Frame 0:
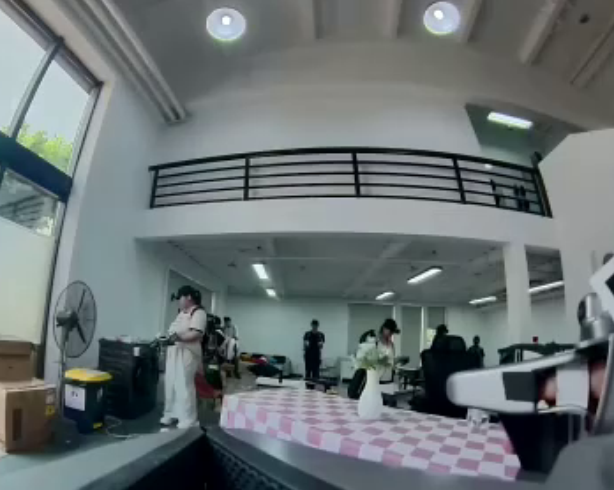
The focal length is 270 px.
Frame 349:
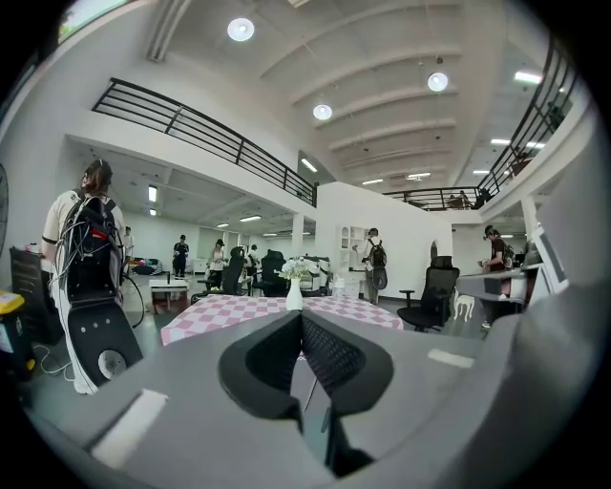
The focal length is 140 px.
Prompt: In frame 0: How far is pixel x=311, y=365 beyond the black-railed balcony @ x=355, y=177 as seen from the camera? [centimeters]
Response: about 143 centimeters

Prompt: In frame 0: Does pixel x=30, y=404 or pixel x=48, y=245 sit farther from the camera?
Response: pixel x=48, y=245

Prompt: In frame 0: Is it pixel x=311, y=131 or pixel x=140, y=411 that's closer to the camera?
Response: pixel x=140, y=411

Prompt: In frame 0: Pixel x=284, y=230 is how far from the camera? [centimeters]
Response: about 308 centimeters

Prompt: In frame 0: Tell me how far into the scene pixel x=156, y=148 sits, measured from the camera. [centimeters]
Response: about 348 centimeters

